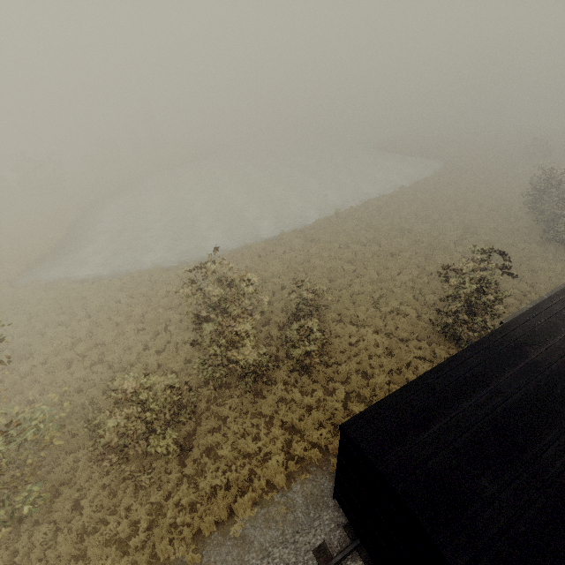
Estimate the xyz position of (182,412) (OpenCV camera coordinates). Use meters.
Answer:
(-3.85, 5.00, 10.85)

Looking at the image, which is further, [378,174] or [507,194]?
[378,174]

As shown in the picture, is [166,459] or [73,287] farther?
[73,287]

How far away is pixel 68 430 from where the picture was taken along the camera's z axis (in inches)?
456

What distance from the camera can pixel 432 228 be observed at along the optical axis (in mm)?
23438

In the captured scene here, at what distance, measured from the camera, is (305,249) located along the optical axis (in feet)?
73.3

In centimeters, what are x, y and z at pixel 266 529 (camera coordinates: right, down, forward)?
(-48, 718, 822)

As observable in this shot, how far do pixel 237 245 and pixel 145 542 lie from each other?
19364 mm

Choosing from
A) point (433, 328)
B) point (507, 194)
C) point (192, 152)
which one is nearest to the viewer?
point (433, 328)

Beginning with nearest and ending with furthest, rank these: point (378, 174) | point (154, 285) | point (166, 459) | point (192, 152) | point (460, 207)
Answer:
point (166, 459) < point (154, 285) < point (460, 207) < point (378, 174) < point (192, 152)

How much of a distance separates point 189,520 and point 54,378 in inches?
385

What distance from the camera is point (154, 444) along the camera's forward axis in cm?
865

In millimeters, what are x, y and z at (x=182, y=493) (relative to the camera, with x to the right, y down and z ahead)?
(-3261, 6882, 9195)

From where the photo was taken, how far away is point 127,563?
8.17 metres

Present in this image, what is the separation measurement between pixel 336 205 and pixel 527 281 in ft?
61.1

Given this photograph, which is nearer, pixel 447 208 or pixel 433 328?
pixel 433 328

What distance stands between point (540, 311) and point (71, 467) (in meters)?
16.2

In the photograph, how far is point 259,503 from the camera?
896 cm

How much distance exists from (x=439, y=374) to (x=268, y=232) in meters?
21.7
